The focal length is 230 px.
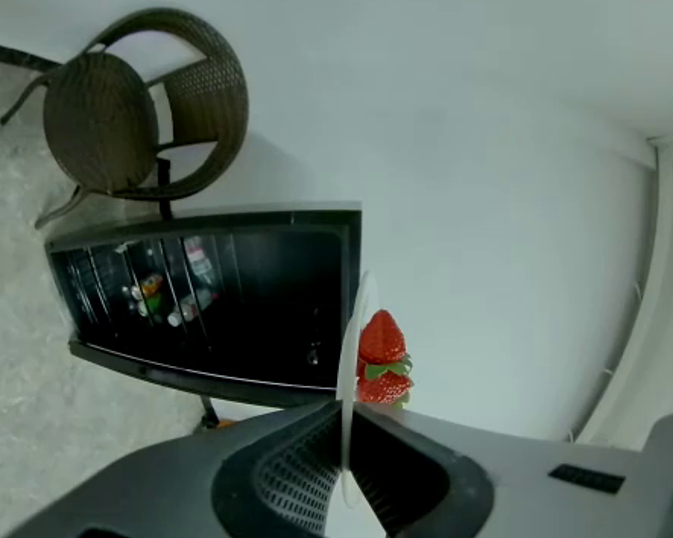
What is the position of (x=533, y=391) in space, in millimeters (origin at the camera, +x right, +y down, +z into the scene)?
(1159, 690, 964)

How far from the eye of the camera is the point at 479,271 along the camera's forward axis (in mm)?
879

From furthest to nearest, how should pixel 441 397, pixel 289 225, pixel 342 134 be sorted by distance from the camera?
pixel 441 397 → pixel 342 134 → pixel 289 225

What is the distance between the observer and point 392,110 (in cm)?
77.7

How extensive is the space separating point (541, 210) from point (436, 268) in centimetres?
54.4

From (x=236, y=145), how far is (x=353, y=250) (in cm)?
60.5

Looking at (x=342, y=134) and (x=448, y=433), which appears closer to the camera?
(x=448, y=433)

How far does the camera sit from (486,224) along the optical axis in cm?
83.1

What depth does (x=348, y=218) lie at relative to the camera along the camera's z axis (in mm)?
352

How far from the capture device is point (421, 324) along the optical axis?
3.173 ft

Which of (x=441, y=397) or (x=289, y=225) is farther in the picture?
(x=441, y=397)

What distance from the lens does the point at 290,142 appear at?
853mm

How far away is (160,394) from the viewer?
0.942 m

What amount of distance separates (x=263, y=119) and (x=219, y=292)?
2.309 ft

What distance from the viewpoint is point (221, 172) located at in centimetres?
66.5

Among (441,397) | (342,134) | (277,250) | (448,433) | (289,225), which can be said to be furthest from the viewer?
(441,397)

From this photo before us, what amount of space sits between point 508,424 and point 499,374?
481 mm

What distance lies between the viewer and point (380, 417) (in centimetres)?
8.3

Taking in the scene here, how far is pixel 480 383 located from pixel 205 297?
134.9 centimetres

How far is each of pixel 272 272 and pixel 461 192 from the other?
30.12 inches

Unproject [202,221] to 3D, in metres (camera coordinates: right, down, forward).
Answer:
(-0.238, -0.089, 0.378)

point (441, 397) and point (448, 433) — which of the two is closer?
point (448, 433)

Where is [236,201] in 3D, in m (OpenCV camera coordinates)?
(-0.432, -0.298, 0.942)
